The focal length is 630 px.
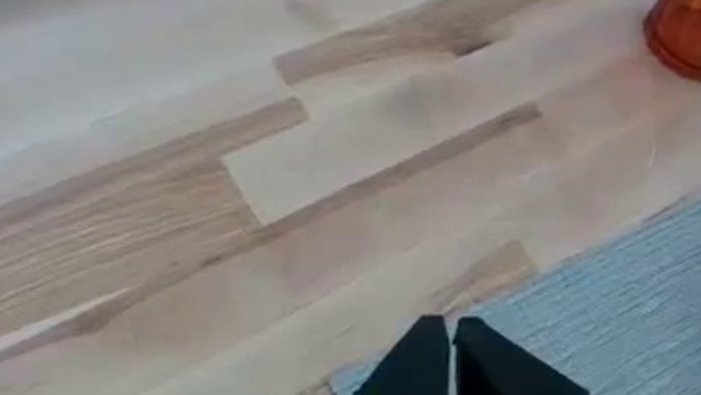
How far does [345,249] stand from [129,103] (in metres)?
0.132

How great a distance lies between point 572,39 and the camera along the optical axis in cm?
39.6

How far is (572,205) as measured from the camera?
33.4 centimetres

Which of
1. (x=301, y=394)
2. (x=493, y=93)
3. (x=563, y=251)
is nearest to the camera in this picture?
(x=301, y=394)

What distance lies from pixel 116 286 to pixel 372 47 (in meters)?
0.192

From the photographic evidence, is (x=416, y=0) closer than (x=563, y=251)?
No

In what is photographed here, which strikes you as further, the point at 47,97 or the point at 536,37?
the point at 536,37

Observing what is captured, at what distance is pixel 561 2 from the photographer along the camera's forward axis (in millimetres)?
411

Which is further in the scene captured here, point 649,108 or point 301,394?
point 649,108

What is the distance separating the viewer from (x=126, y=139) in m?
0.317

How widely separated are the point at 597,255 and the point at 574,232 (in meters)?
0.017

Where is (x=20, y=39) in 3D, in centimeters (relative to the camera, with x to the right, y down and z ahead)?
(-16.7, -8.0, 33.7)

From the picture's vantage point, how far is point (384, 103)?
1.148 ft

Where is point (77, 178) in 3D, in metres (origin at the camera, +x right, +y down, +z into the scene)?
(-0.126, -0.008, 0.303)

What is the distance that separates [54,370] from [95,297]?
34 millimetres

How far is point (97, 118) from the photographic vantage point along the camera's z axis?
320 millimetres

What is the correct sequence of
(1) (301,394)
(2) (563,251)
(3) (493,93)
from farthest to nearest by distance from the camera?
(3) (493,93) > (2) (563,251) > (1) (301,394)

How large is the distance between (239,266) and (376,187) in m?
0.080

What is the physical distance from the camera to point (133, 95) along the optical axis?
330 mm

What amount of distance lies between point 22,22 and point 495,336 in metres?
0.333

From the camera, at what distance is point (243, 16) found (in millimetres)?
366

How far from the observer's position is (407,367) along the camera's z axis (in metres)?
0.080

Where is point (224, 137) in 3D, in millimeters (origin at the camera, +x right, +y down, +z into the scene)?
(-63, -30, 325)
